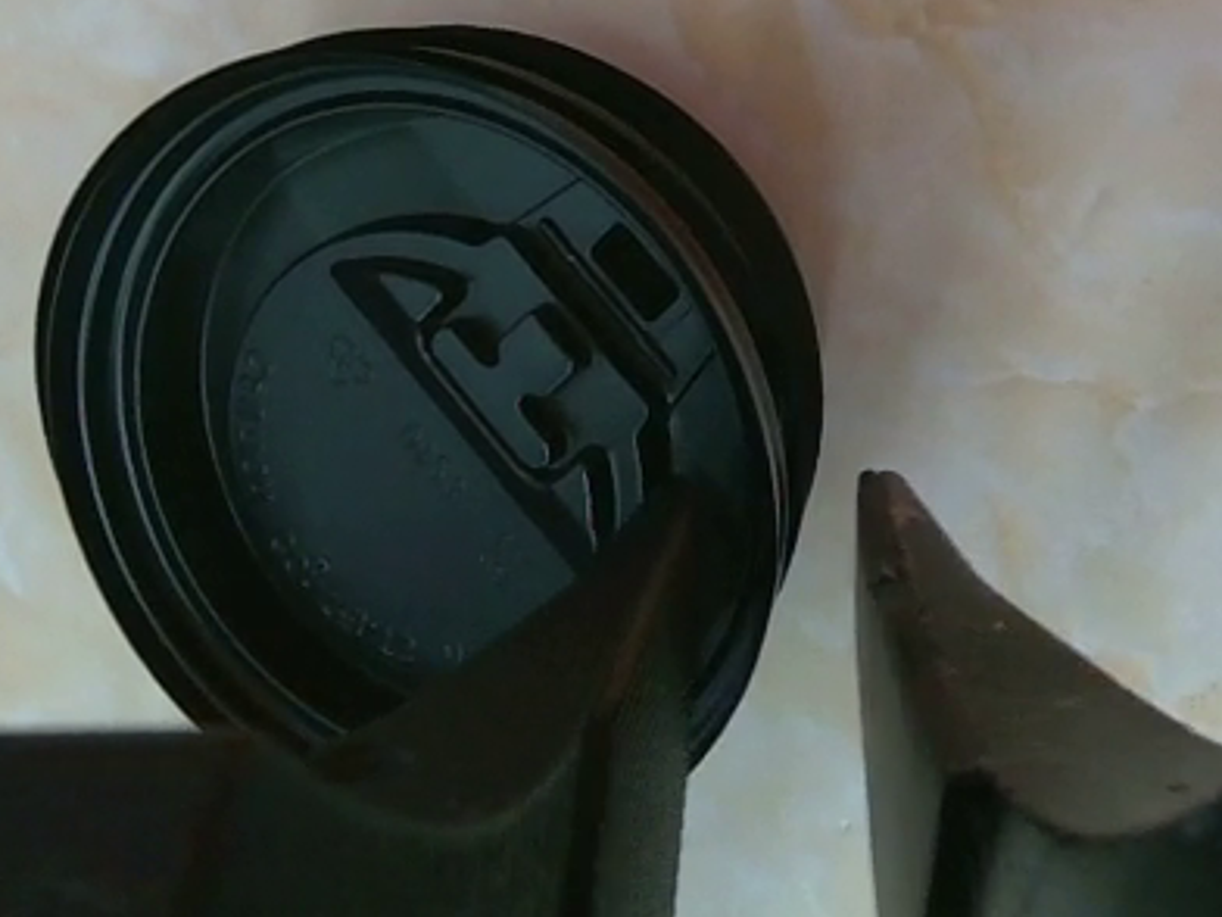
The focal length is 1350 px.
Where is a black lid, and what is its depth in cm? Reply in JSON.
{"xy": [428, 300], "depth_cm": 16.0}
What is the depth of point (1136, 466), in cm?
17.9
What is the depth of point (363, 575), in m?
0.170
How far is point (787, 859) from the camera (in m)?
0.204
